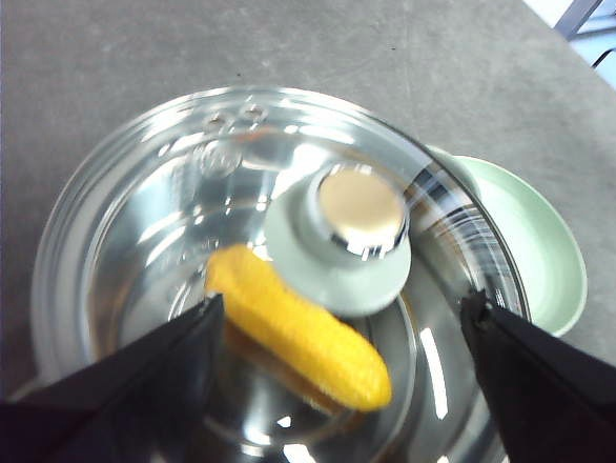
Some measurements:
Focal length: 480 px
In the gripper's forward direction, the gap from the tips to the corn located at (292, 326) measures 119 mm.
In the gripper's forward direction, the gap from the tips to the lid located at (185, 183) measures 155 mm.
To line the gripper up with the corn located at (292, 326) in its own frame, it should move 30 mm to the left and 87 mm down.
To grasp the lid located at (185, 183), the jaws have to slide left.
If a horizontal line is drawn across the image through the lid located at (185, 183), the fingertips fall below it.
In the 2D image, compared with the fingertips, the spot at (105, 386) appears lower.
